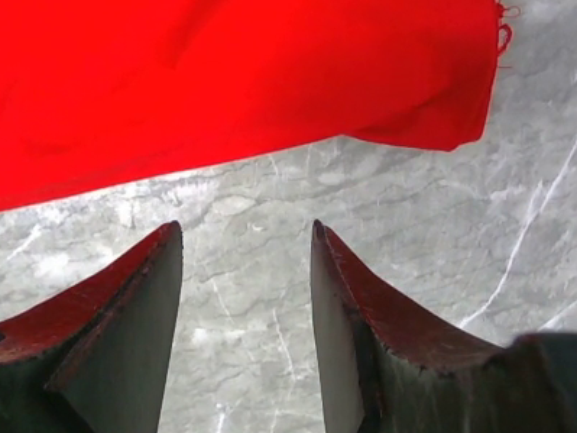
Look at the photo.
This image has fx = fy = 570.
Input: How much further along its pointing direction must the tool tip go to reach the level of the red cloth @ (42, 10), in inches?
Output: 3.4 in
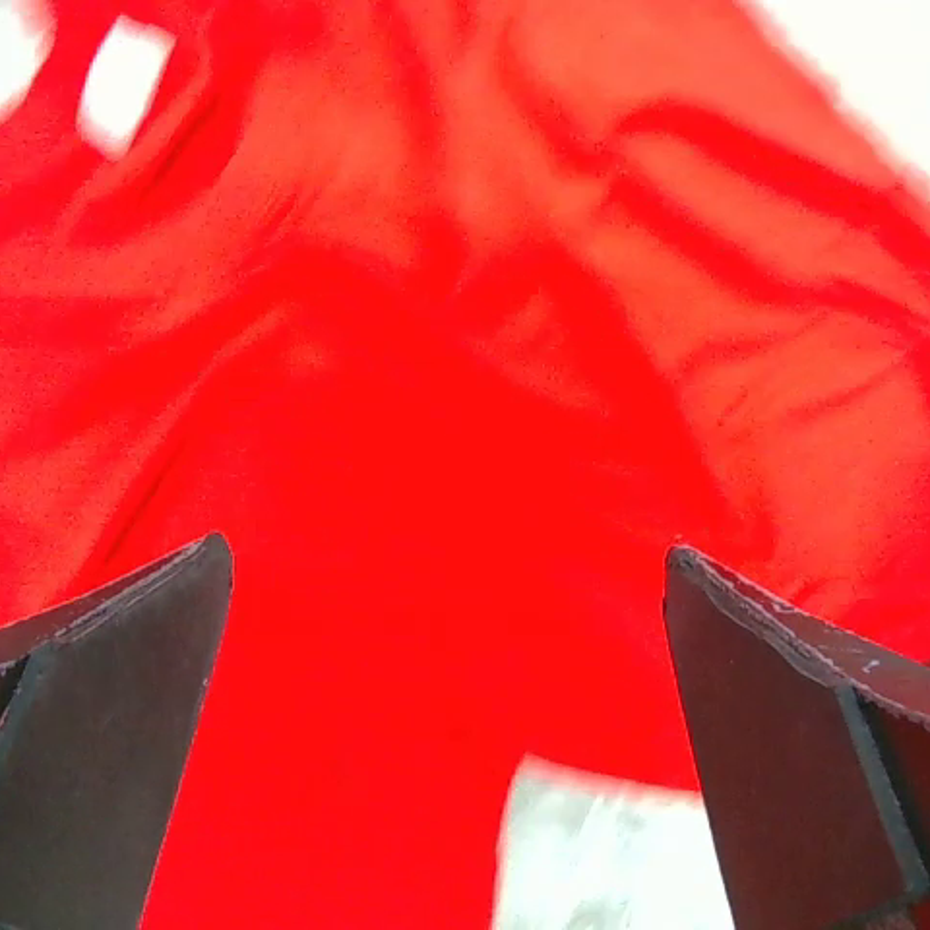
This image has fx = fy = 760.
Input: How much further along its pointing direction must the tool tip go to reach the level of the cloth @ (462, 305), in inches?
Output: 6.0 in
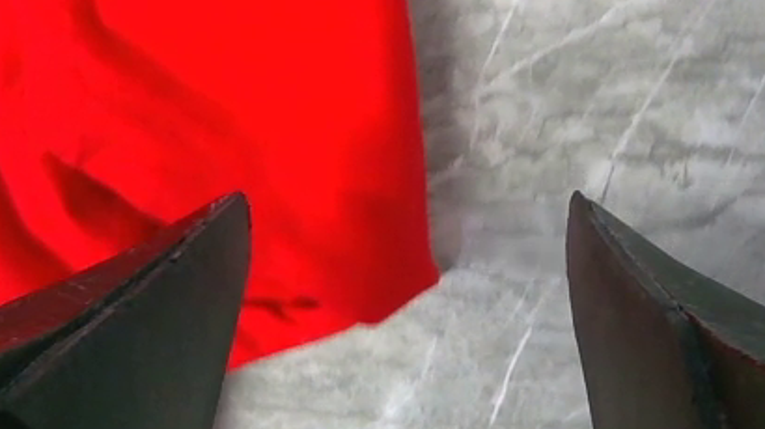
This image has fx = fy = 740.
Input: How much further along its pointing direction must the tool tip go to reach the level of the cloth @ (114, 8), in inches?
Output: 2.5 in
